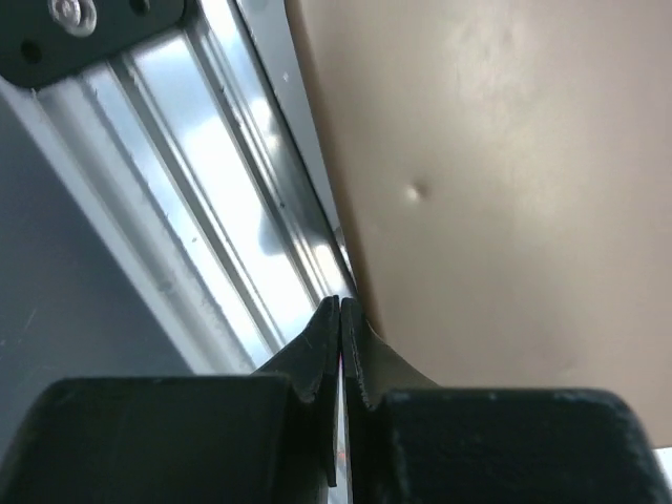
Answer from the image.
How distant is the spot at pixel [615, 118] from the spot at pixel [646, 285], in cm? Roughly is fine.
6 cm

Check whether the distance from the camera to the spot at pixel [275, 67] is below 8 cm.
no

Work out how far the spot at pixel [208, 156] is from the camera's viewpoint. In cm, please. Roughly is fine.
16 cm

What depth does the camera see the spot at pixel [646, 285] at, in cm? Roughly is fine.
13 cm

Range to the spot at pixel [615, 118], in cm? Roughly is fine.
11 cm

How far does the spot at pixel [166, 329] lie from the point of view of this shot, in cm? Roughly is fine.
19 cm

